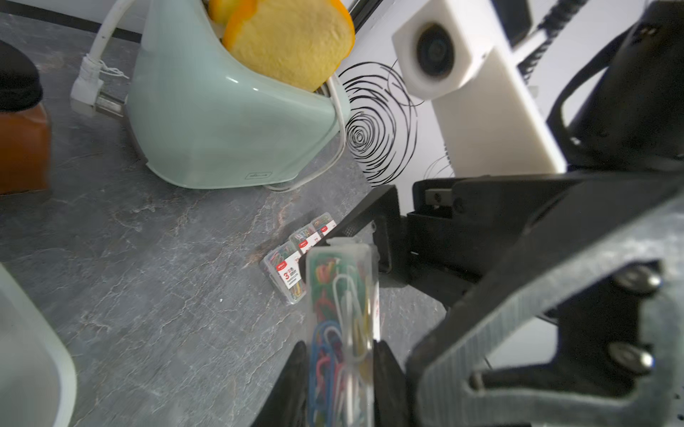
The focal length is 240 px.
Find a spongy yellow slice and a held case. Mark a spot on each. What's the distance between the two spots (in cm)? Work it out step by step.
Spongy yellow slice: at (292, 40), depth ≈ 20.6 cm
Held case: at (342, 314), depth ≈ 8.0 cm
Difference in the image plane ≈ 17.8 cm
Depth difference = 20.6 − 8.0 = 12.6 cm
Distance = √(difference in the image plane² + depth difference²) = √(17.8² + 12.6²) = 21.8 cm
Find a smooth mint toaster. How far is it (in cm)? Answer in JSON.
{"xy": [221, 121], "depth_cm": 22.2}
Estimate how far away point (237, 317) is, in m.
0.270
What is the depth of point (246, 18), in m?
0.182
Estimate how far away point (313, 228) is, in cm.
38.7
